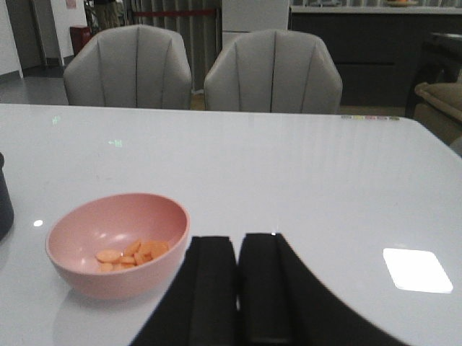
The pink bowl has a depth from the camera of 40.6 cm.
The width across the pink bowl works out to 12.5 cm.
